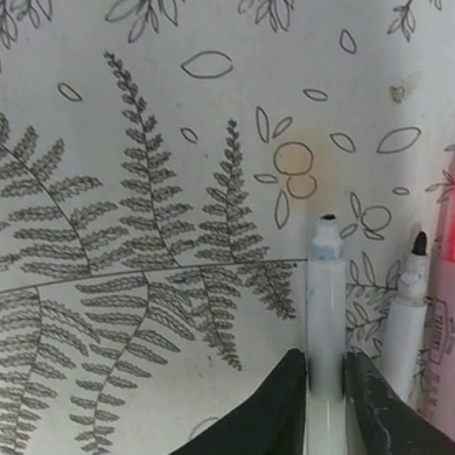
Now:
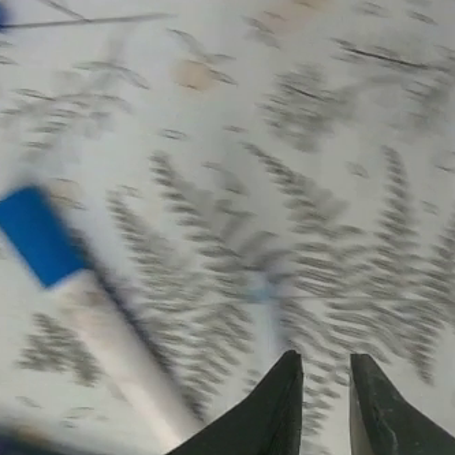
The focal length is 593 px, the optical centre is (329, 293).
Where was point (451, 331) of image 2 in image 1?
[254, 297]
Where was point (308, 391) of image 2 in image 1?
[81, 402]
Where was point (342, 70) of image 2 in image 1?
out of view
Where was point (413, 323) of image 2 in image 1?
[201, 295]
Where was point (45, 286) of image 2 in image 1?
out of view
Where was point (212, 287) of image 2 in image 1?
out of view
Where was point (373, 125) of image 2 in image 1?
[76, 21]
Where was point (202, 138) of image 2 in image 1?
out of view
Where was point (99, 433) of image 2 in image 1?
out of view
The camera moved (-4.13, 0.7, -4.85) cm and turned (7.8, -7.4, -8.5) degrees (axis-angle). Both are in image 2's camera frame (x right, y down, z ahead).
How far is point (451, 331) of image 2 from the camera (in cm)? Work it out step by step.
Match in image 1: (254, 297)
Lens distortion: small
Without the rotation = (254, 297) rotated by (-7.8, 7.4, 8.5) degrees = (325, 372)
Disparity in x = 325 - 451 = -126 px
Pixels from centre = 325 - 329 = -4 px
Depth = (focal length · move right - pixels from centre · move ahead) / disparity = (593 · (-4.13) - (-4) · (-4.85)) / (-126) = (-2449.09 - 19.4) / (-126) = -2468.49 / (-126) = 19.6 cm
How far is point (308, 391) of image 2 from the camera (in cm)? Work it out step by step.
Match in image 1: (81, 402)
Lens distortion: small
Without the rotation = (81, 402) rotated by (-7.8, 7.4, 8.5) degrees = (142, 448)
Disparity in x = 142 - 308 = -166 px
Pixels from centre = 142 - 329 = -187 px
Depth = (focal length · move right - pixels from centre · move ahead) / disparity = (593 · (-4.13) - (-187) · (-4.85)) / (-166) = (-2449.09 - 906.95) / (-166) = -3356.04 / (-166) = 20.2 cm
